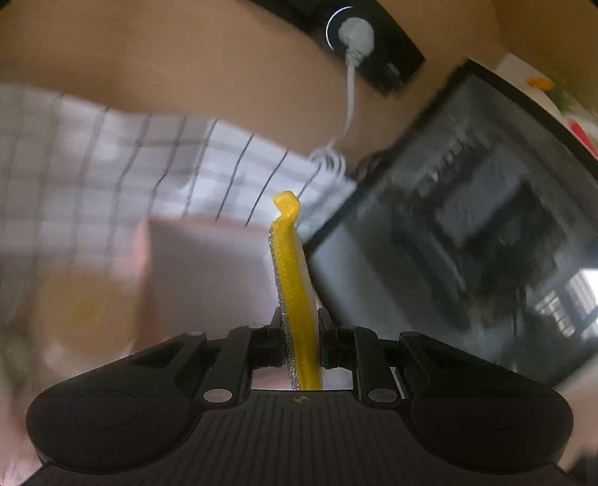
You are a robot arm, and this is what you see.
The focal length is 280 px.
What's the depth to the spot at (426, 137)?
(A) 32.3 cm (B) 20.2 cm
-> A
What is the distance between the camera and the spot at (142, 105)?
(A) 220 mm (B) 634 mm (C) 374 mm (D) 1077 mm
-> A
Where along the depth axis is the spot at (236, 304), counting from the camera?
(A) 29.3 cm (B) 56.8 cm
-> A
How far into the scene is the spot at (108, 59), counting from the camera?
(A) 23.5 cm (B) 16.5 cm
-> B
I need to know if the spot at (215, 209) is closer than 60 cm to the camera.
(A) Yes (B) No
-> A
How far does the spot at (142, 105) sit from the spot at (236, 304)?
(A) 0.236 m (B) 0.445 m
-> A
